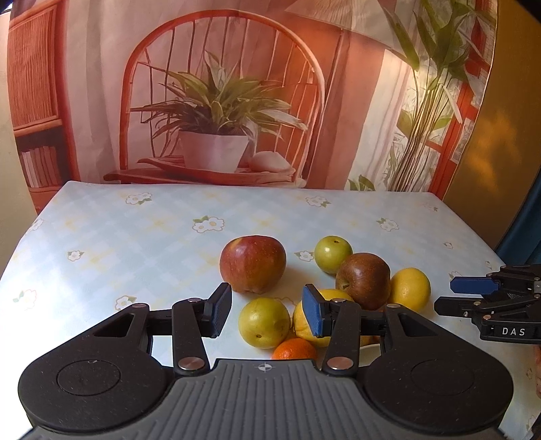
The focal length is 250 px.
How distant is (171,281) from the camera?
0.26 m

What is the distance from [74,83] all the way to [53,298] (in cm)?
41.1

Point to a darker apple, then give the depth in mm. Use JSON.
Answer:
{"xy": [363, 279], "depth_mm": 234}

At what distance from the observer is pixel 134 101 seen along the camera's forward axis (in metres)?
0.40

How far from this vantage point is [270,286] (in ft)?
0.83

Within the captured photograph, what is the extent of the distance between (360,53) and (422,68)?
0.18m

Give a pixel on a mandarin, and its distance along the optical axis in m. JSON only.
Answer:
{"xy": [293, 350], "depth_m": 0.187}

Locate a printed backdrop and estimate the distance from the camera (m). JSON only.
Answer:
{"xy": [220, 102], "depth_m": 0.432}

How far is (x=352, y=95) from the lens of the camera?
0.46m

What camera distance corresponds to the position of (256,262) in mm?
239

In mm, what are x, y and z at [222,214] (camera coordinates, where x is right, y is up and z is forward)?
(-63, 23, 375)

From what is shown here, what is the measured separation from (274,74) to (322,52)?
0.352ft

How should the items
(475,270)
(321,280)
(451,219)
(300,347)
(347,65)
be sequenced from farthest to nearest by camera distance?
(451,219) → (347,65) → (475,270) → (321,280) → (300,347)

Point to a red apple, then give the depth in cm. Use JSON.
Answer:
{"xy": [253, 267], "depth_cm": 23.9}

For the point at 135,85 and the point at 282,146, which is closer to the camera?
the point at 135,85

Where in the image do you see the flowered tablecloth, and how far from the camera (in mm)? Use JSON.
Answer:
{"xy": [135, 237], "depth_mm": 307}

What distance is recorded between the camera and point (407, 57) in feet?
1.31

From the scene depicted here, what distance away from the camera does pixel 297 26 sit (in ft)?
1.15

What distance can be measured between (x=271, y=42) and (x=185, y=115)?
8.49 inches

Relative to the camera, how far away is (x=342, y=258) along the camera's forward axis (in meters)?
0.28

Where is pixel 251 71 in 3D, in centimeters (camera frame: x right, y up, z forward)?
(-2.4, 29.0, 40.1)

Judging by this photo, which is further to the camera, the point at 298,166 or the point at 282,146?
the point at 298,166
